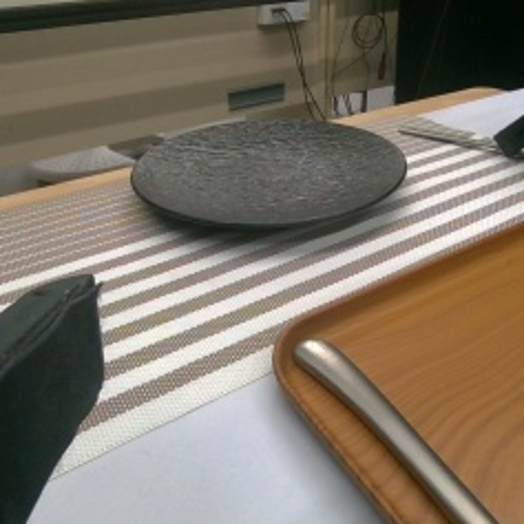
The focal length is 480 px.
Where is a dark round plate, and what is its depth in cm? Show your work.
Location: (270, 173)
Endpoints: (133, 173), (403, 173)
Size in the image = 403 - 133 = 270 px
True size ≈ 19.7 cm
Depth = focal length × true size / size in the image = 480 × 19.7 / 270 = 35.0 cm
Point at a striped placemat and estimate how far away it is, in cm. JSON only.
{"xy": [206, 286], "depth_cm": 27.2}
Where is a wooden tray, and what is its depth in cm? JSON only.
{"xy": [434, 330], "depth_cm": 22.9}
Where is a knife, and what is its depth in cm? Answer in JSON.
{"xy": [319, 359], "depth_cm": 21.0}
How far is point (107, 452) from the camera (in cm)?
18.3
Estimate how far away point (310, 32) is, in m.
1.539
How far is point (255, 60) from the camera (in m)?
1.501
